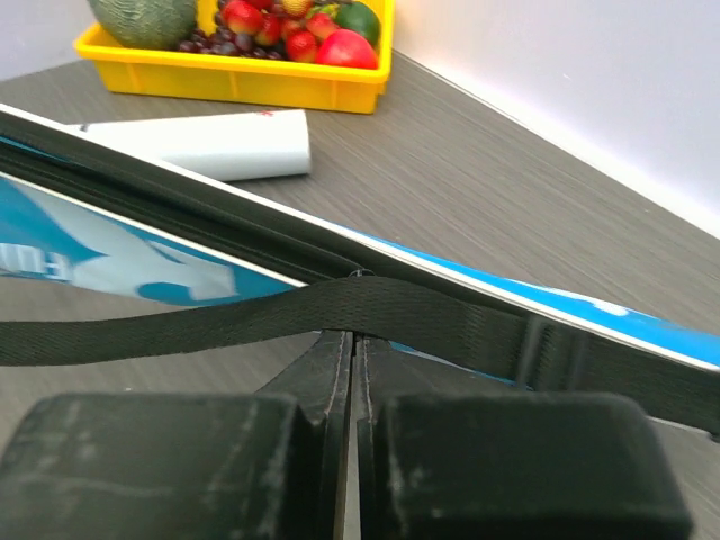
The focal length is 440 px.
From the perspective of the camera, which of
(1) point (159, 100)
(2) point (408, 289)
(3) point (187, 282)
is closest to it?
(2) point (408, 289)

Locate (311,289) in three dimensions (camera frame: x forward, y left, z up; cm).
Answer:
(13.3, 1.5, -0.6)

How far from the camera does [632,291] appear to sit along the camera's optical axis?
0.403m

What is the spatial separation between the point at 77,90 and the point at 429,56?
483mm

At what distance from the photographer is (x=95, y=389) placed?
317mm

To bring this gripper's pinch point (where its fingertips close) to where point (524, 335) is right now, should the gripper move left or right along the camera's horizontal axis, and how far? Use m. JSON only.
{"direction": "right", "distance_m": 0.051}

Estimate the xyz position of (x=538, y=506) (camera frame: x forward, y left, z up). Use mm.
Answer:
(29, -12, -16)

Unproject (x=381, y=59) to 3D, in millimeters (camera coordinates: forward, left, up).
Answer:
(525, -24, 252)

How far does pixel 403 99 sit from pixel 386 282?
51.3 centimetres

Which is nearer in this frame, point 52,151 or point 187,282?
point 52,151

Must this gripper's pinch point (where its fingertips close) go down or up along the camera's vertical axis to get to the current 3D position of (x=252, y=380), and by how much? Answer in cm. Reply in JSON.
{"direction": "down", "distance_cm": 6.5}

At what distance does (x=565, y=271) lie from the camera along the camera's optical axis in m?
0.413

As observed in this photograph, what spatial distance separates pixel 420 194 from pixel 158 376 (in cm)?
30.3

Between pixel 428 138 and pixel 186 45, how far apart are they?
312mm

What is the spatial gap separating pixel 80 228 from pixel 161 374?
7.43 inches

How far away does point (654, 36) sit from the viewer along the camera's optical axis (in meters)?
0.441

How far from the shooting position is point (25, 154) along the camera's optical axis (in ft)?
0.469

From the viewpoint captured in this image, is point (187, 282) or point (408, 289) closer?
point (408, 289)

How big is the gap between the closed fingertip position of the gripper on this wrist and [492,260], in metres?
0.298

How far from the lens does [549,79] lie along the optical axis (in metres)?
0.539

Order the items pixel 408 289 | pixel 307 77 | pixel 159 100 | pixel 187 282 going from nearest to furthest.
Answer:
1. pixel 408 289
2. pixel 187 282
3. pixel 307 77
4. pixel 159 100

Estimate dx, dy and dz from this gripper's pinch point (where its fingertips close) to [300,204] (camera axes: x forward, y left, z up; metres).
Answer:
(0.301, 0.059, 0.085)

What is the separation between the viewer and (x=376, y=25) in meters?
0.611

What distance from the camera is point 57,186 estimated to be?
0.144m

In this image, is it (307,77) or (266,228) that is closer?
(266,228)

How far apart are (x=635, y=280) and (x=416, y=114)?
320mm

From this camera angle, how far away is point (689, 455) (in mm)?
314
